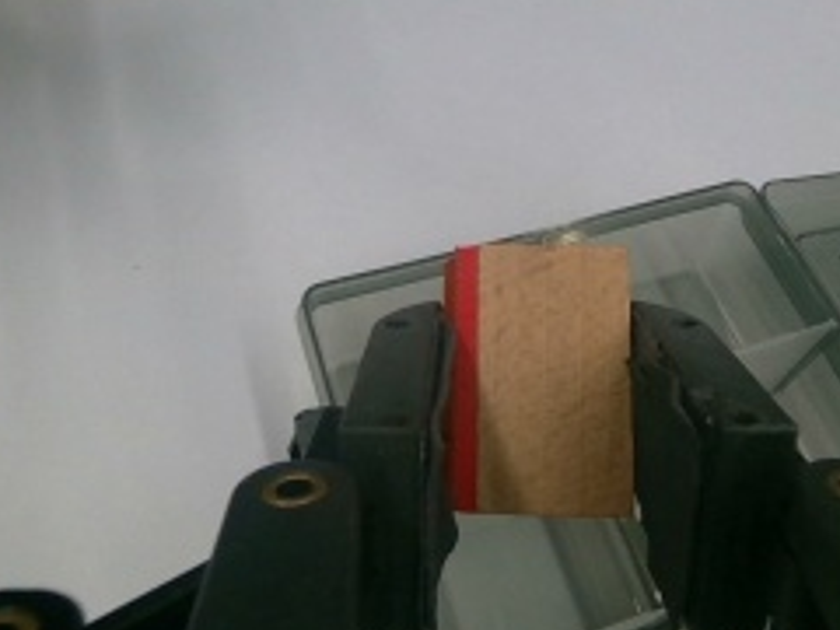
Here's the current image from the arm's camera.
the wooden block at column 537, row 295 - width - 0.8 inches
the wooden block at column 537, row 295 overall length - 1.2 inches
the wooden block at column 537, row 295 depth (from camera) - 3.3 inches
